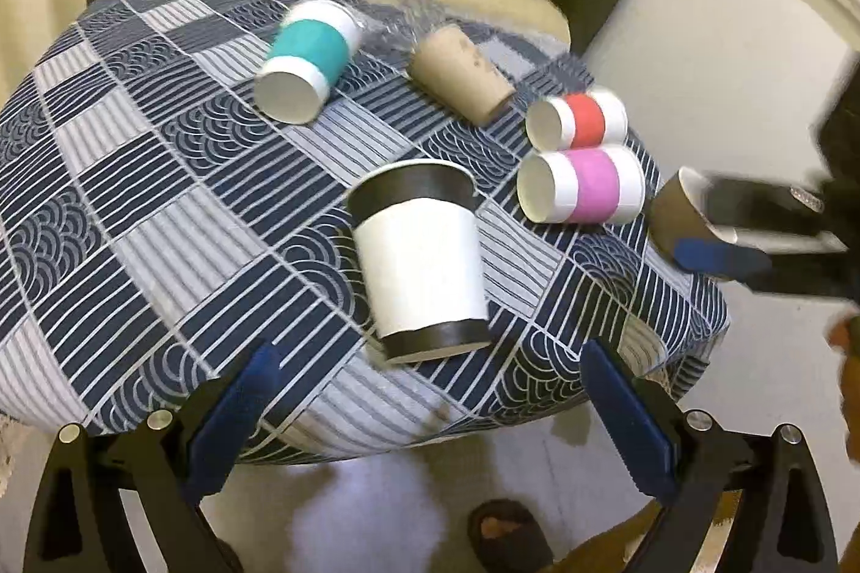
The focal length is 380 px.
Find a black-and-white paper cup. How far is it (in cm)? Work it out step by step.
Location: (415, 234)
Edges: (361, 268), (479, 251)
Span in the image = sqrt((479 - 361)^2 + (268 - 251)^2) = 119 px
Real span ≈ 5.9 cm
Depth = focal length * real span / span in the image = 380 * 5.9 / 119 = 18.8 cm
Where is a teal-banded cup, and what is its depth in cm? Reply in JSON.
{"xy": [319, 35], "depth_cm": 24.7}
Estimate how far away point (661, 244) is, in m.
0.34
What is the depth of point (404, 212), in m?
0.18
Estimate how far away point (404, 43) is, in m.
0.36
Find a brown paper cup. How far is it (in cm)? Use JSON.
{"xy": [448, 66], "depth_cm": 30.5}
